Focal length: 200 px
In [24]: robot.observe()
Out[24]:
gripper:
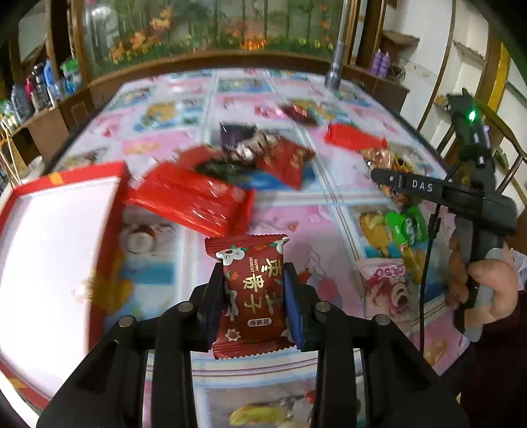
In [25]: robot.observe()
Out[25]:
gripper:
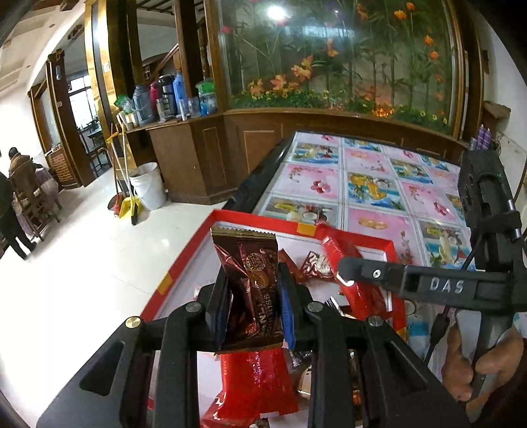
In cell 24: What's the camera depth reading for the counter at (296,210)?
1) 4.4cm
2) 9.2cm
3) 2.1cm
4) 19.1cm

4) 19.1cm

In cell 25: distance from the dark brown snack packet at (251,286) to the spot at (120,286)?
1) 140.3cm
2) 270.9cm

1) 140.3cm

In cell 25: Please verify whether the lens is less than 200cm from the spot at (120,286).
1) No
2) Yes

2) Yes

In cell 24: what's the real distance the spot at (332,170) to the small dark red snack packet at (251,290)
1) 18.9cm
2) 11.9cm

1) 18.9cm

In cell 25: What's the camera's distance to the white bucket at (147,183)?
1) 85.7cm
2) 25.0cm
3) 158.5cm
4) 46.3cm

3) 158.5cm

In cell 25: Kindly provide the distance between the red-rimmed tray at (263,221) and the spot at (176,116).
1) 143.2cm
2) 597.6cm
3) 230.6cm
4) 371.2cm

1) 143.2cm

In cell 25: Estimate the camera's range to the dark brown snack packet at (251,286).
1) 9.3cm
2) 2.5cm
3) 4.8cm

1) 9.3cm

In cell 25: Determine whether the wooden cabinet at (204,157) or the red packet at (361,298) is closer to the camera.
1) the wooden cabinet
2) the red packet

2) the red packet

